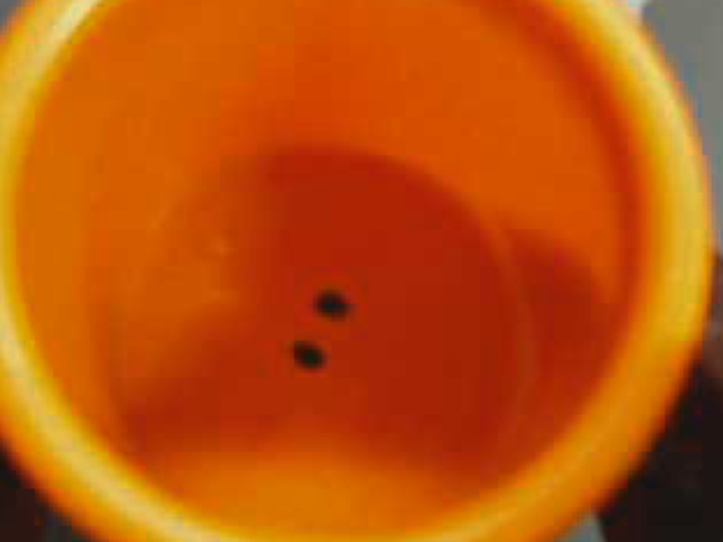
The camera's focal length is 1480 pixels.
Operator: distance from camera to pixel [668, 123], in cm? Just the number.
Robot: 11.2
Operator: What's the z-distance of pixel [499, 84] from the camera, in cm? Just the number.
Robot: 12.6
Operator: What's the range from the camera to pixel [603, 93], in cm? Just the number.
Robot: 11.5
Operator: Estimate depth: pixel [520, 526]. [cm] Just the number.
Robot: 10.4
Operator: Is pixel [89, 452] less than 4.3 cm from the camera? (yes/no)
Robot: no
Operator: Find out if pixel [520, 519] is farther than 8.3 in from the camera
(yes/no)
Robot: no
